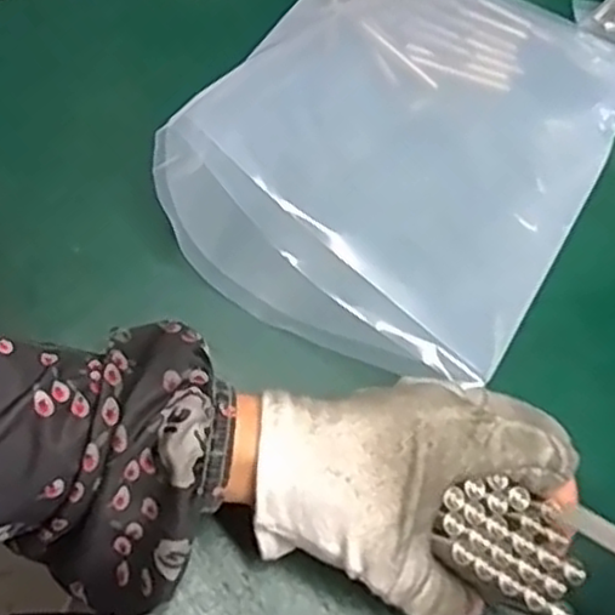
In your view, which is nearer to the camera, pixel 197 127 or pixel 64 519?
pixel 64 519

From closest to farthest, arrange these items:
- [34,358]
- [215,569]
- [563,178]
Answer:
[34,358] → [215,569] → [563,178]

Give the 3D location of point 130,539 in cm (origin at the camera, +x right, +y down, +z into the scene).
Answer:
(-6.5, 8.2, 29.8)

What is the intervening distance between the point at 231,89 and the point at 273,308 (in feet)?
0.333

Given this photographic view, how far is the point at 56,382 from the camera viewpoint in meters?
0.281

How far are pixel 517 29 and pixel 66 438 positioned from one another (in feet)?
1.124

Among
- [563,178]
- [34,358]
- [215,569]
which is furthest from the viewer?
[563,178]

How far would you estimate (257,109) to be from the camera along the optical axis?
1.165 feet

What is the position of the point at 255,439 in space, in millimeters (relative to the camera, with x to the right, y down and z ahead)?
(-19, 46, 295)

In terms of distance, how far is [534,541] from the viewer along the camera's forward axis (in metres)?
0.298

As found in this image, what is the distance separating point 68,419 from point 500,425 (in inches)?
5.93

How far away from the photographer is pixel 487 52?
45.7 centimetres

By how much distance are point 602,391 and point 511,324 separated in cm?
6.8

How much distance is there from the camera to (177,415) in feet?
0.922

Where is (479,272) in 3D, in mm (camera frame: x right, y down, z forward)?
(72, -16, 361)

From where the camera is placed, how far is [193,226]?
1.196ft

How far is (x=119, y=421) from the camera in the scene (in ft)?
0.918

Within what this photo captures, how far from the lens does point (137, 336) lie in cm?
32.0

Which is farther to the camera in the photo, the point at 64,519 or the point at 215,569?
the point at 215,569

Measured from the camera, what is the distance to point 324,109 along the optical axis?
15.07 inches

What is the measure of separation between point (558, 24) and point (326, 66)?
16.1cm

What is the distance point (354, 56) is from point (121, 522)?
0.266m

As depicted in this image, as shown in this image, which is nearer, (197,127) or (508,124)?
(197,127)
